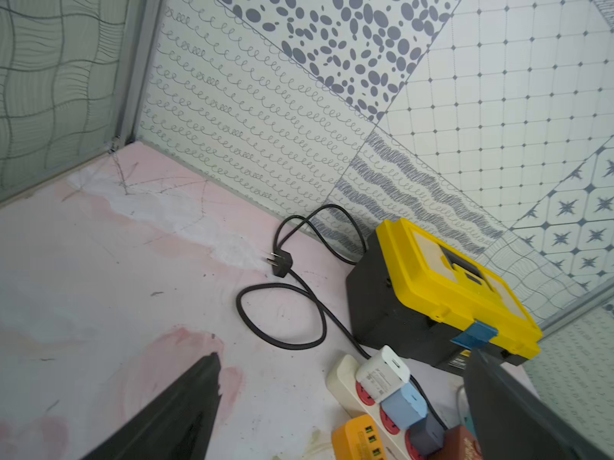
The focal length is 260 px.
the beige power strip near (x=340, y=379) camera distance (centimeters): 34.9
forward gap from the gripper tips along the tool axis to the plug near (x=281, y=264) (centimeters): 29.1
L/R of the plug near (x=281, y=264) w.r.t. gripper: left
planar end effector move to the beige power strip near (x=340, y=379) (centimeters; use signs: + is left and up): (+0.5, -24.5)
